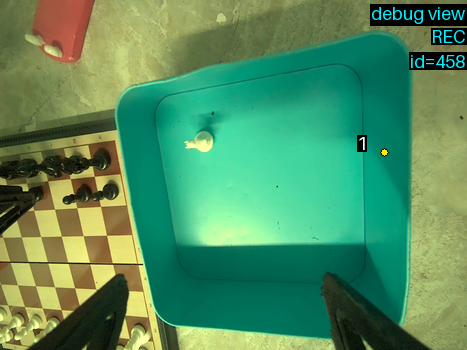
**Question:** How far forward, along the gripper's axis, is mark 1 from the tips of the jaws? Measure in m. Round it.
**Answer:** Mark 1 is 0.06 m ahead.

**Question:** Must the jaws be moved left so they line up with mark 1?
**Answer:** No

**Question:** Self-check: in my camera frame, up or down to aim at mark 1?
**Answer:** Needs to go up.

